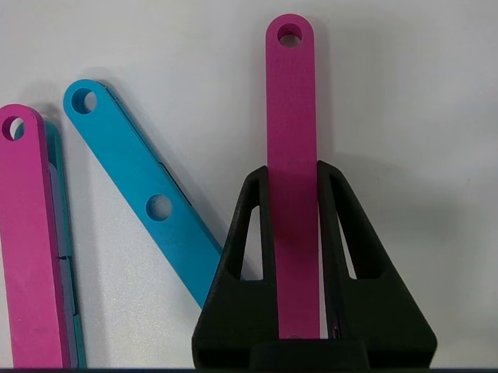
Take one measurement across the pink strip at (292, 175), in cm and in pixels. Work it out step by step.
Actual size ~ 1.7 cm
Endpoints: (268, 176), (316, 175)
Apparent size = sqrt((316 - 268)**2 + (176 - 175)**2) = 48 px
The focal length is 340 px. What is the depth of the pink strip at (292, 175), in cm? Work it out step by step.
Depth = focal length * actual size / apparent size = 340 * 1.7 / 48 = 12.0 cm
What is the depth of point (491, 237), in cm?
12.3
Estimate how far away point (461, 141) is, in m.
0.125
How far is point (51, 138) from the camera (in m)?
0.134
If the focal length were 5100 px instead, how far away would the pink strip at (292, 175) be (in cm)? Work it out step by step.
Depth = focal length * actual size / apparent size = 5100 * 1.7 / 48 = 180.6 cm
